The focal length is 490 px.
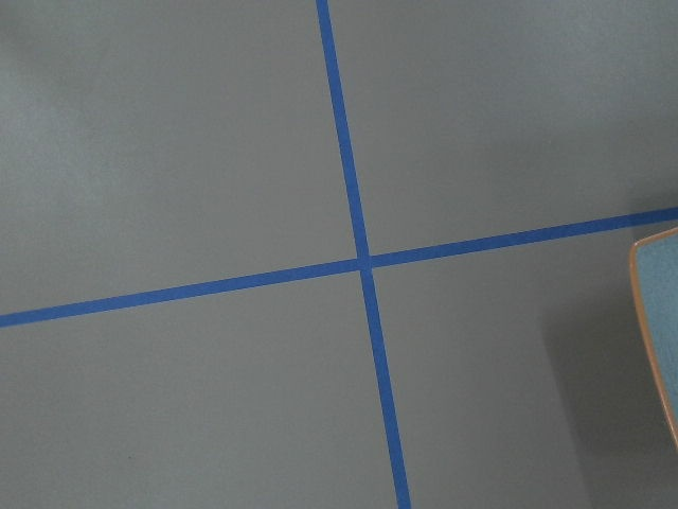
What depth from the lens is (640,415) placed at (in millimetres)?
380

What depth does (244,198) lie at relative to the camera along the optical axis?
0.413 m

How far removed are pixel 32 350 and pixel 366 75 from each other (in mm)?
361

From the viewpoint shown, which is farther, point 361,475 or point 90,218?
point 90,218

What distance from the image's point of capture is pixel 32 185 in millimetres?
421

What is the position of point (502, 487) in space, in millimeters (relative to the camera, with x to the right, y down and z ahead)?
(126, 178, 378)

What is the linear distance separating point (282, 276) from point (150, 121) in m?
0.177

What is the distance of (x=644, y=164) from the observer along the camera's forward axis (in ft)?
1.329

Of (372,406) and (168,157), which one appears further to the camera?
(168,157)

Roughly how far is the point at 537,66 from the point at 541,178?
0.323 feet

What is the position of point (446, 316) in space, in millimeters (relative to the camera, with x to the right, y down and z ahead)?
(87, 48, 396)

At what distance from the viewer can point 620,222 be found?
40.0 centimetres

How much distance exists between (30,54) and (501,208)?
0.433m

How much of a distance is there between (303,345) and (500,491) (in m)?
0.189

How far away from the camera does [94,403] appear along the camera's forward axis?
39.7 cm

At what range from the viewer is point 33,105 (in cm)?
43.0

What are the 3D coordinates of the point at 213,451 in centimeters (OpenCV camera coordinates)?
(-9.9, 15.4, 38.9)

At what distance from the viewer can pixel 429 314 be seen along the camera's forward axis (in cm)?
39.7

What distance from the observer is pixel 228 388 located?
1.295 ft

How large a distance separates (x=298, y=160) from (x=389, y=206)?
86mm

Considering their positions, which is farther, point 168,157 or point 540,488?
point 168,157
